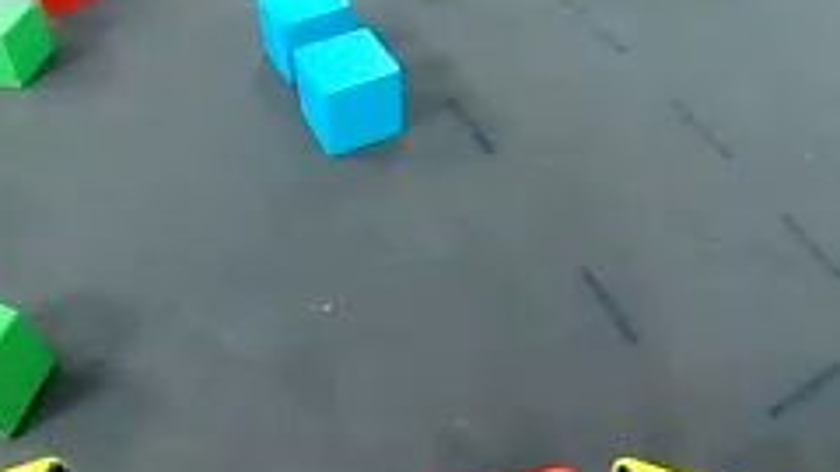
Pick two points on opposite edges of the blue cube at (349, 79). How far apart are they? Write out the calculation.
True size ≈ 4.2 cm
Edges: (336, 36), (370, 146)
Size in pixels = √((370 − 336)² + (146 − 36)²) = 115 px
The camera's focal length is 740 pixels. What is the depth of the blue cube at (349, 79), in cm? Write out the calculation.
Distance from the camera = focal length × true size ÷ size in pixels = 740 × 4.2 ÷ 115 = 27.0 cm
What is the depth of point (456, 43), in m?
0.309
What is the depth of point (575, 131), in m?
0.270
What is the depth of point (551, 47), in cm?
30.5
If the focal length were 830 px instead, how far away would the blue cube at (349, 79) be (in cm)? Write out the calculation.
Distance from the camera = focal length × true size ÷ size in pixels = 830 × 4.2 ÷ 115 = 30.3 cm
